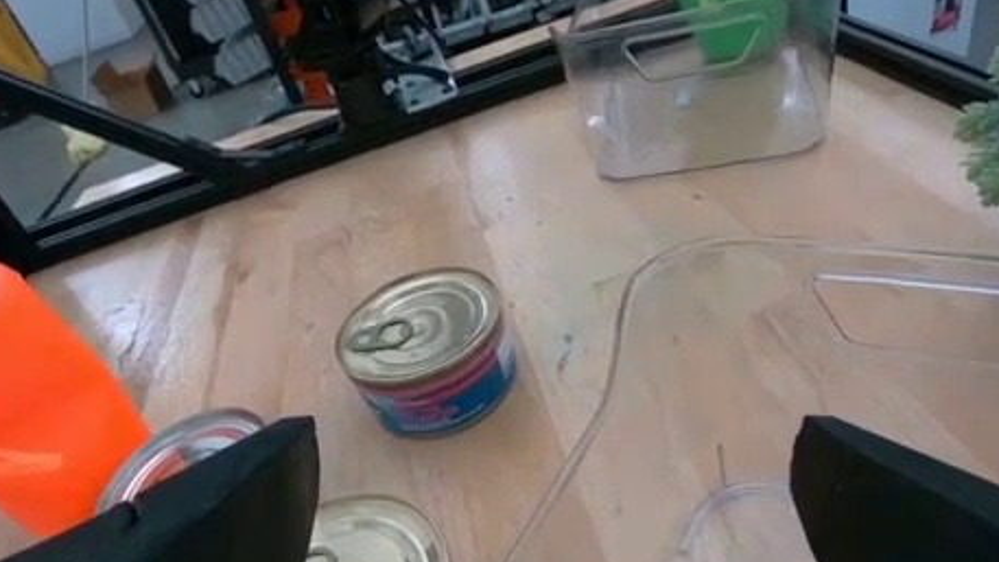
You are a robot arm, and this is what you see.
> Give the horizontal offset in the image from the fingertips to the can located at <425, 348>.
For the can located at <425, 348>: 3.8 centimetres to the left.
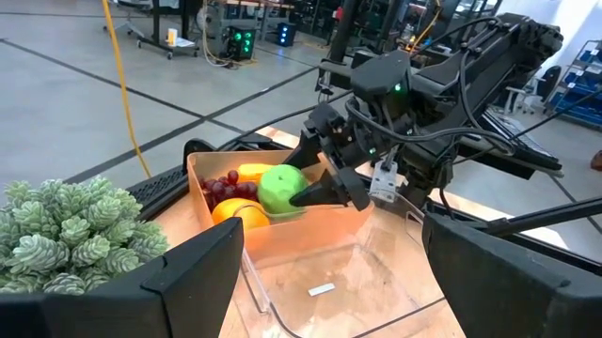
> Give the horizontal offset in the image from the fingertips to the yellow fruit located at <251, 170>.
For the yellow fruit located at <251, 170>: 9.7 centimetres to the left.
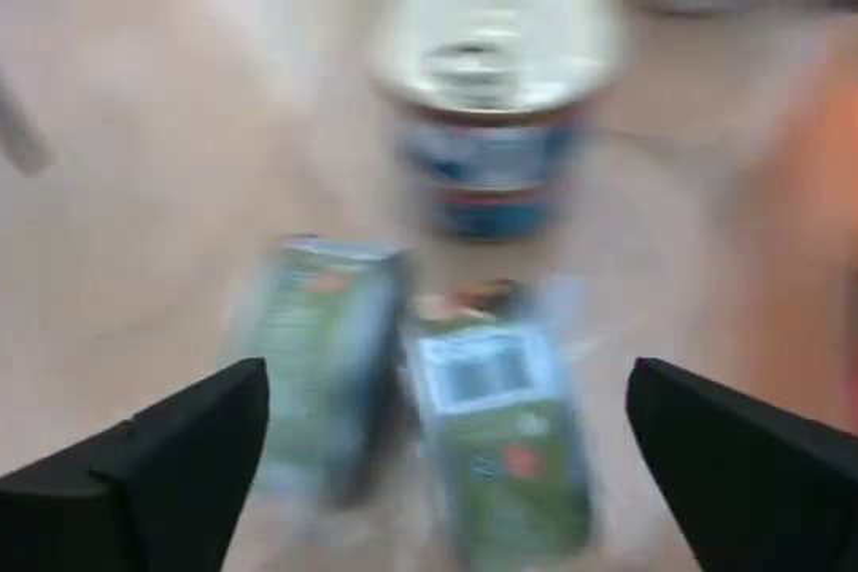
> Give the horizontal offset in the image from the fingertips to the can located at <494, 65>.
For the can located at <494, 65>: 2.2 centimetres to the right.
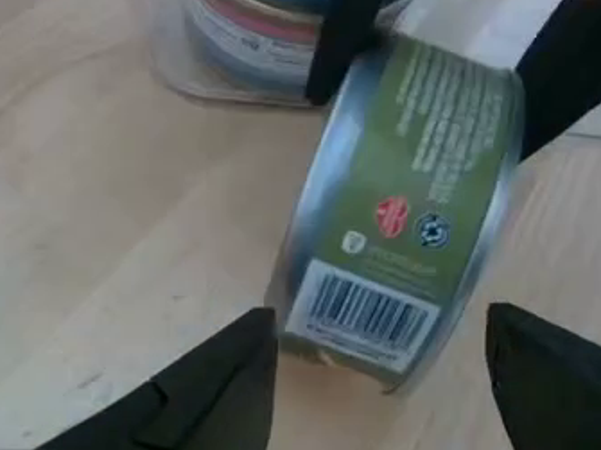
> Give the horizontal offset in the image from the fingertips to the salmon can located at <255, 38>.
For the salmon can located at <255, 38>: 3.2 centimetres to the left.
